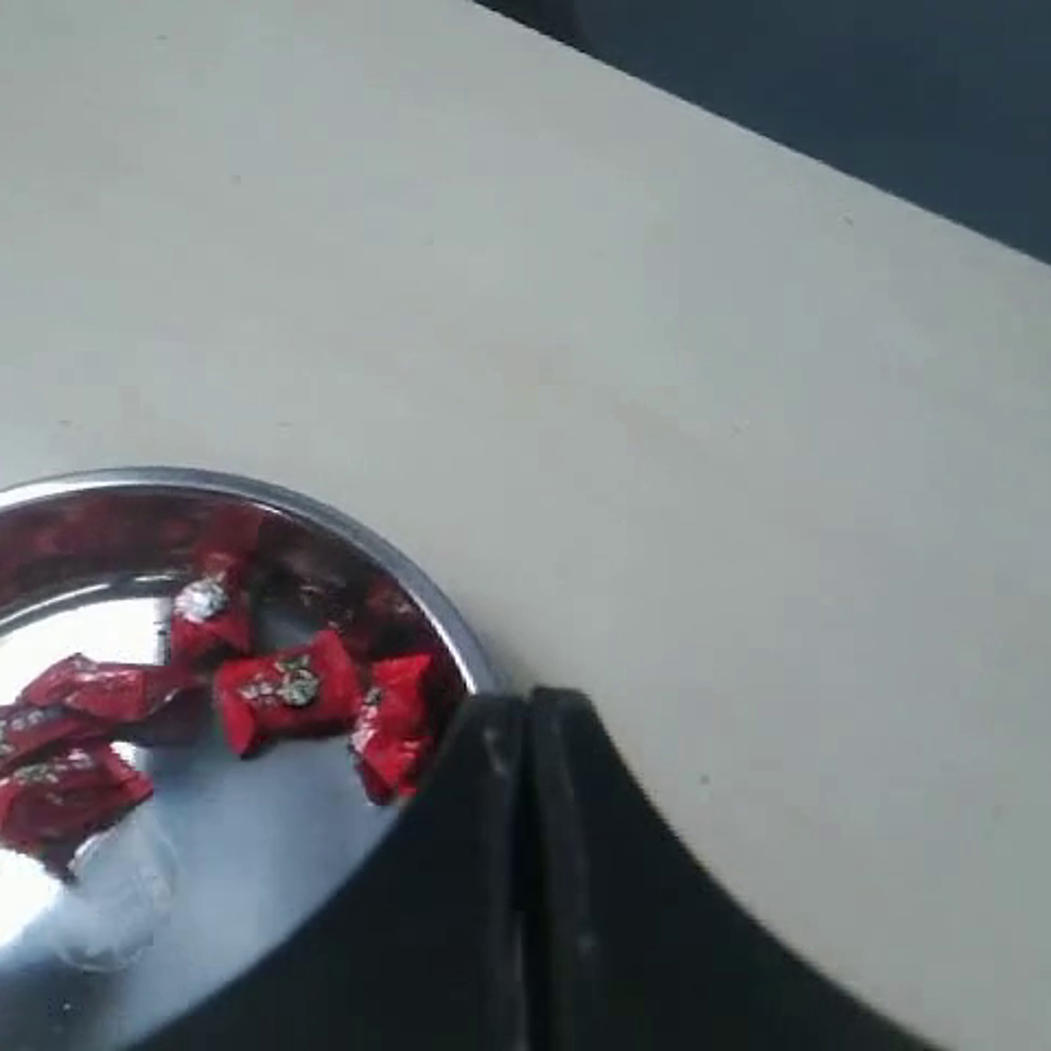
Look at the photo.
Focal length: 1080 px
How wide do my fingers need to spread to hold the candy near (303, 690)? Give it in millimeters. 24 mm
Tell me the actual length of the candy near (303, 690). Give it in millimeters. 40 mm
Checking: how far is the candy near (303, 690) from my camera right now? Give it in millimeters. 311 mm
